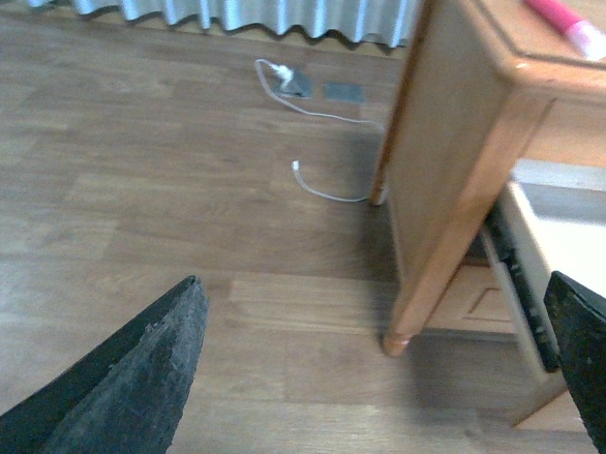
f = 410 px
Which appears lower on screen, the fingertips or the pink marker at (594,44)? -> In the picture, the fingertips appear lower than the pink marker at (594,44).
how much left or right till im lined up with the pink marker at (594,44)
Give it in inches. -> Looks like 7.5 inches to the right.
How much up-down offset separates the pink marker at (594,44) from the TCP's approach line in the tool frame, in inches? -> A correction of 0.9 inches up.
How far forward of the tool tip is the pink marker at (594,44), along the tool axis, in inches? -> 10.0 inches in the pointing direction.
